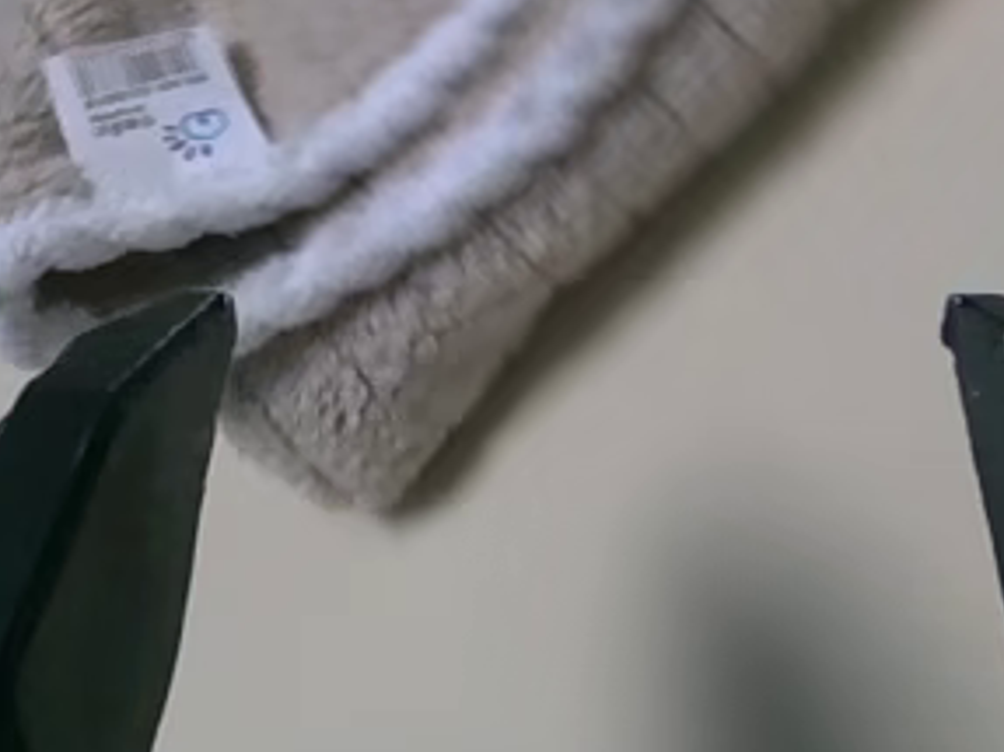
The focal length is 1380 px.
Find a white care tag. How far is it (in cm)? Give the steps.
Pixel: (155, 117)
Opposite edges: (63, 138), (237, 87)
Apparent size = sqrt((237 - 63)^2 + (138 - 87)^2) = 181 px
True size: about 2.7 cm
Distance = focal length * true size / apparent size = 1380 * 2.7 / 181 = 20.6 cm
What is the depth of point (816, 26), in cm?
18.4
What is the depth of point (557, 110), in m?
0.18
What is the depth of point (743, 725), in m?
0.15
